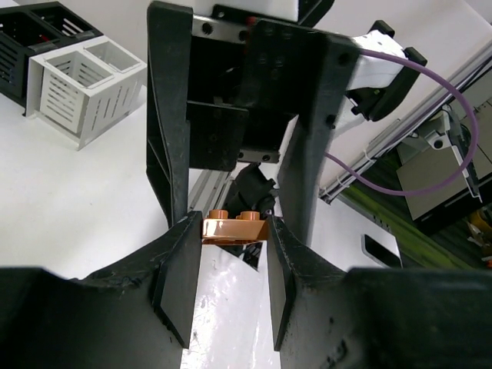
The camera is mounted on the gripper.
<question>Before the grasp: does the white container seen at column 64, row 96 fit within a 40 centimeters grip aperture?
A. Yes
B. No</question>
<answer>A.</answer>
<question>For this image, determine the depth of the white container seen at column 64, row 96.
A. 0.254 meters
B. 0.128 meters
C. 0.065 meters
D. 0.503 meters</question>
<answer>D.</answer>
